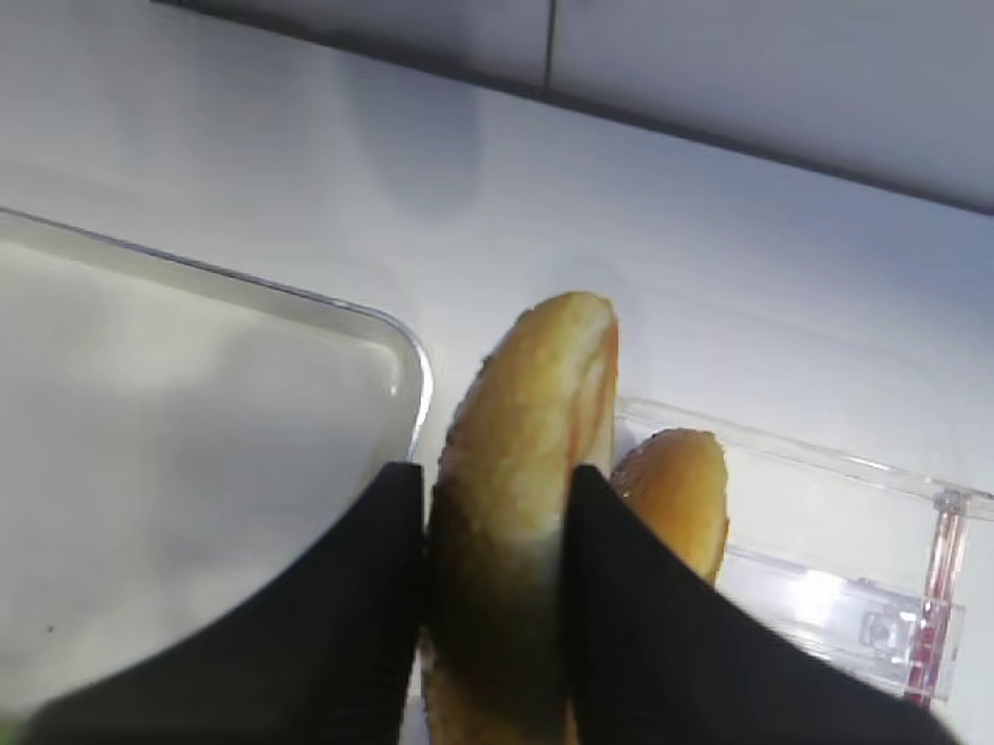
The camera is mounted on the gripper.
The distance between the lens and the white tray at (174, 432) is 32.8 cm.
